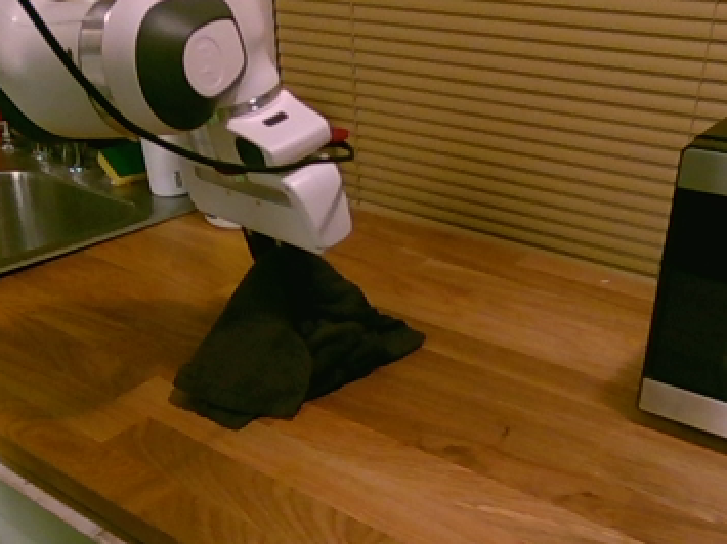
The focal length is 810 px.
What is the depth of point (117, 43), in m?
0.520
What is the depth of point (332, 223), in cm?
65.5
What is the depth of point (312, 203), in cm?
63.7
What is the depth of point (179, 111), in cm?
54.5
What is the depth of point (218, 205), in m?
0.752
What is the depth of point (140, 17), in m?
0.517
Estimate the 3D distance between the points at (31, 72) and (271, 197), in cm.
19.9
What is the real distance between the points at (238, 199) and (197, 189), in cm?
7.0
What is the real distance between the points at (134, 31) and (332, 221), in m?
0.203
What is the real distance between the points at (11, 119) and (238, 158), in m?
0.164
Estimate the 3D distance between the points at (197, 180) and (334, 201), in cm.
17.6
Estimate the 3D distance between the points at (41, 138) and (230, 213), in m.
0.182
